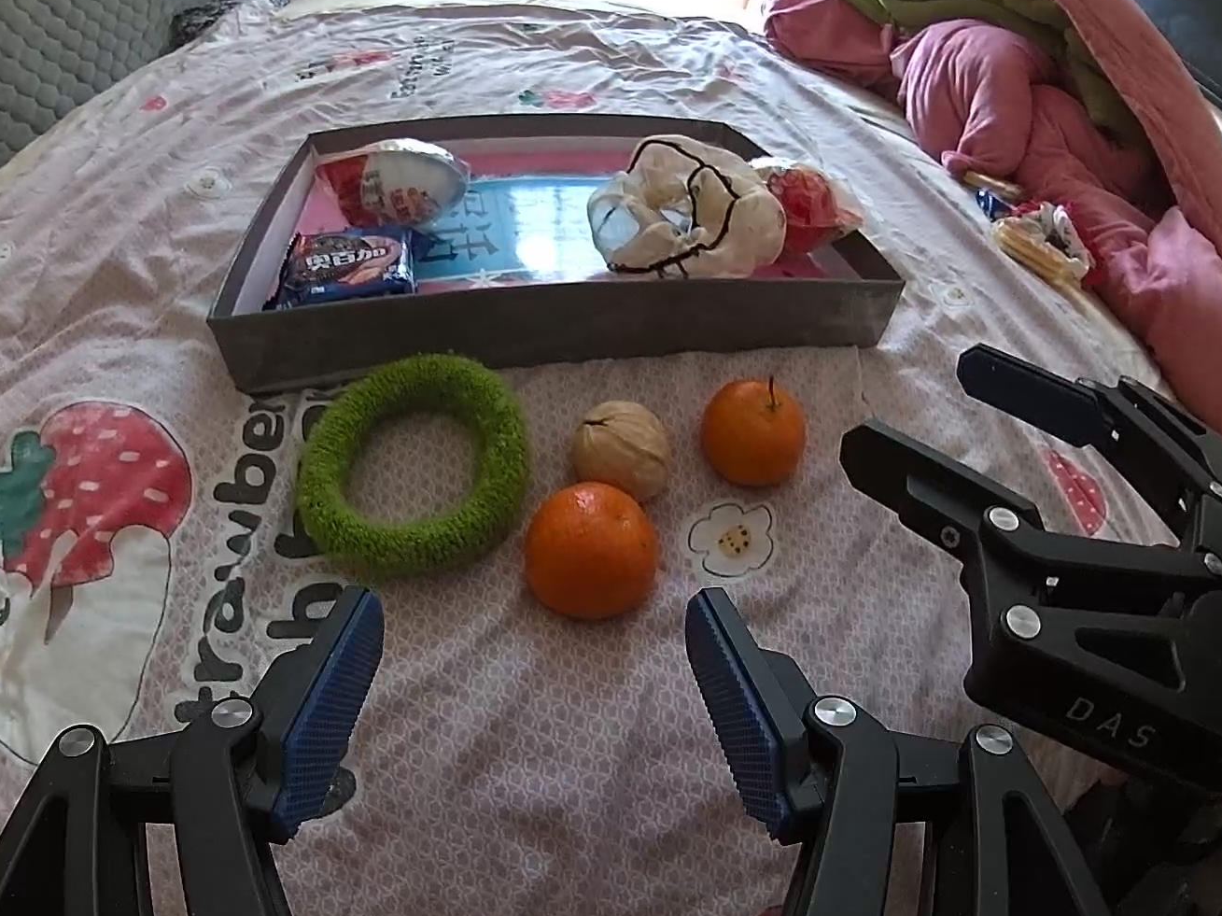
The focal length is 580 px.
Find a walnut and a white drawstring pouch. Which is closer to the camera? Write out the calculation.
Walnut: at (622, 449), depth ≈ 17.6 cm
White drawstring pouch: at (690, 218), depth ≈ 23.2 cm
Comparison: 17.6 < 23.2
Closer: walnut
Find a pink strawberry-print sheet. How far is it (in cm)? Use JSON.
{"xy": [83, 461], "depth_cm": 17.2}
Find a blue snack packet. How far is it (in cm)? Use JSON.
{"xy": [349, 267], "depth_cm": 21.6}
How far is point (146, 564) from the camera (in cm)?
15.4
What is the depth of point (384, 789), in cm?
12.7
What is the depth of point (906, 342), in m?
0.247
